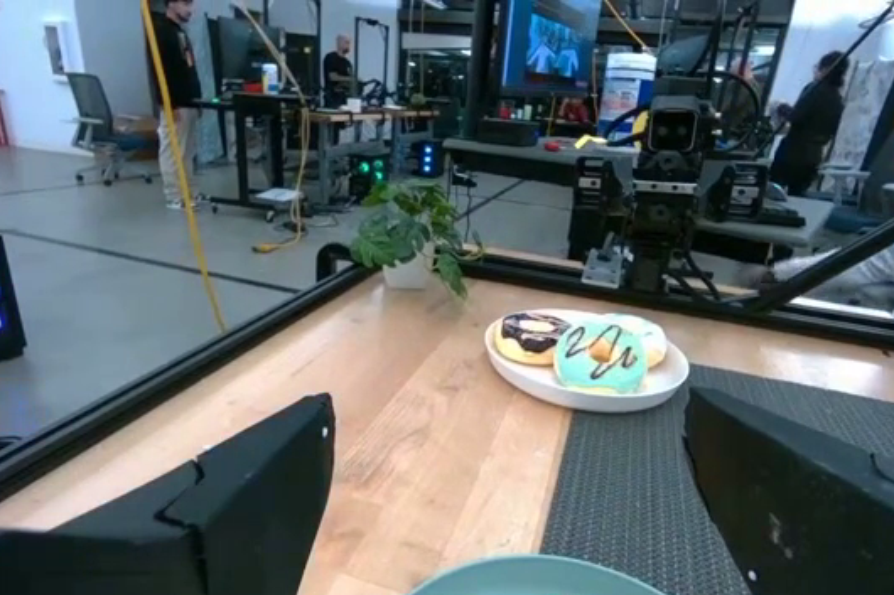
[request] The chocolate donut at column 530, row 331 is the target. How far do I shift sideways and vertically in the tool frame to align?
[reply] The in-plane displacement from the gripper axis to the chocolate donut at column 530, row 331 amounts to 6.3cm to the right and 14.9cm down.
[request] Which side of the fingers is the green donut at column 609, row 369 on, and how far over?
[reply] It comes to 12.4cm to the right.
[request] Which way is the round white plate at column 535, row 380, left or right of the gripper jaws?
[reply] Confirmed: right.
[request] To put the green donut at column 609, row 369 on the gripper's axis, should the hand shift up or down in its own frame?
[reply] In the gripper's frame, the vertical direction toward the green donut at column 609, row 369 is down.
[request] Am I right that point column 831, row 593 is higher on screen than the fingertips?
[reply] No.
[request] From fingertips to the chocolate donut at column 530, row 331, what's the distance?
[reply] About 43.5cm.
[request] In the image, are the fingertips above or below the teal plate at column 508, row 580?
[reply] In the image, the fingertips are above the teal plate at column 508, row 580.
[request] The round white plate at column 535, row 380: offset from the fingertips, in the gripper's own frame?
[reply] In the end effector's own frame, reaching the round white plate at column 535, row 380 takes a move of 5.8cm to the right, 16.3cm down and 32.5cm forward.
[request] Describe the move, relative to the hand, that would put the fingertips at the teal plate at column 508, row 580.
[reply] The fingertips need to go 1.8cm to the right, 17.8cm down and 12.5cm forward.
